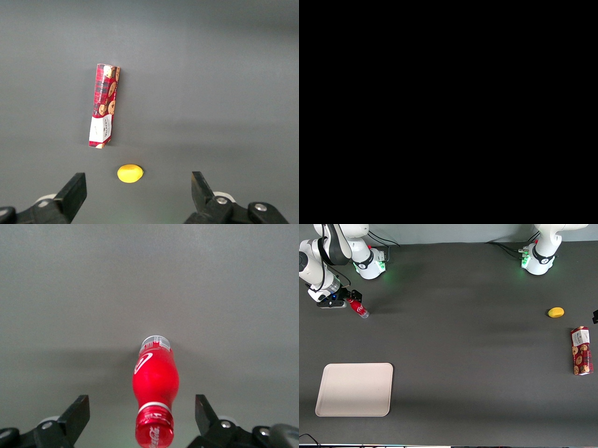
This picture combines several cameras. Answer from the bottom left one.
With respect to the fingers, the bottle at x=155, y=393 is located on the right.
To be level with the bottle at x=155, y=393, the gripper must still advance 0.6 centimeters.
